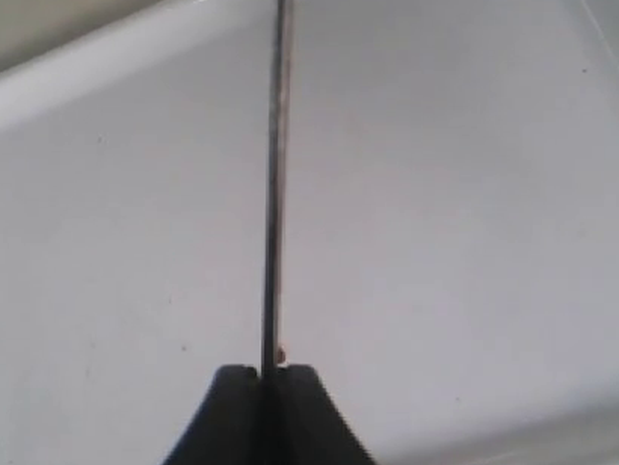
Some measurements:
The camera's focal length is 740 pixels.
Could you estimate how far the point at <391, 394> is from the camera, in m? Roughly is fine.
0.21 m.

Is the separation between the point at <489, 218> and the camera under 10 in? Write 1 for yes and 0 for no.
1

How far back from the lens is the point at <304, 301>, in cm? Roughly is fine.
Estimated at 22 cm.

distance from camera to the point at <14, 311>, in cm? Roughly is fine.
The camera is 26 cm from the point at <14, 311>.

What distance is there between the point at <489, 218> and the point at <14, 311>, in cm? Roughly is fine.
About 16 cm apart.

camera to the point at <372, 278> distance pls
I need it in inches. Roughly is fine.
Its depth is about 9 in.

